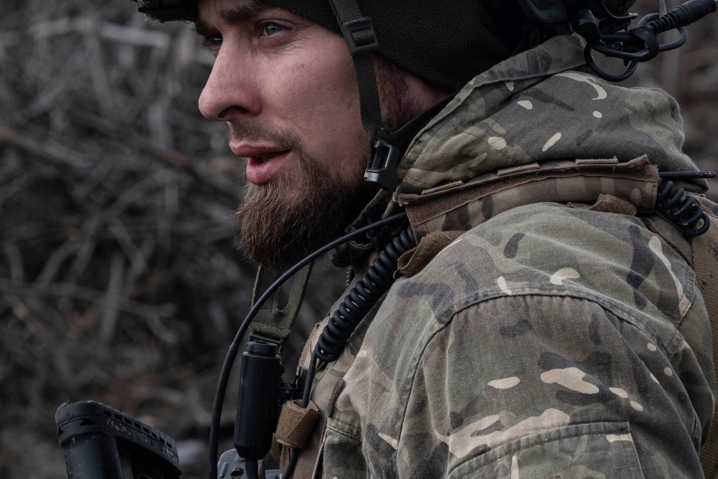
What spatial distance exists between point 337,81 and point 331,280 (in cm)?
341

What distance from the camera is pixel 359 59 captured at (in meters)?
1.65

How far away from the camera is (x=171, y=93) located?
6.43 meters

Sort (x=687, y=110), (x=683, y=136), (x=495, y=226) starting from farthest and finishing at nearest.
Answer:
(x=687, y=110), (x=683, y=136), (x=495, y=226)

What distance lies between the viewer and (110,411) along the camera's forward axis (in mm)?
2002

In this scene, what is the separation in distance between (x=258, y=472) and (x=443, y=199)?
43 cm

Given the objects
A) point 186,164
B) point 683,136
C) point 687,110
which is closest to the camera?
point 683,136

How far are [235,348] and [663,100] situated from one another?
0.66 meters

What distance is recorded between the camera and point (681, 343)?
1.34 m

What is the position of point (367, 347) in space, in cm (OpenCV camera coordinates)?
(1, 12, 146)

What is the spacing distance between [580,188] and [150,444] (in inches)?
36.0

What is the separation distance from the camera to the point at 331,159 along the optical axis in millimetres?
1716

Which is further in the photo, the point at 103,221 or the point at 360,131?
the point at 103,221

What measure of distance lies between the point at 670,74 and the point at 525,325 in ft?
35.3

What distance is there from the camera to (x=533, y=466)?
1221 mm

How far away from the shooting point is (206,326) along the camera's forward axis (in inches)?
232

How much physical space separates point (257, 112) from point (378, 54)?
0.18 meters

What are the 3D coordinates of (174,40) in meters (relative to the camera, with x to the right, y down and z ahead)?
(-0.83, -0.91, 6.18)

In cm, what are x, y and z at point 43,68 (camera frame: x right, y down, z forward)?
(-157, -85, 682)

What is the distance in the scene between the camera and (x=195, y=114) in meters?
6.66

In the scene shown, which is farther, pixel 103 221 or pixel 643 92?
pixel 103 221

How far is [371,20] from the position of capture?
167 cm

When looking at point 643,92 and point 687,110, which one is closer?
point 643,92
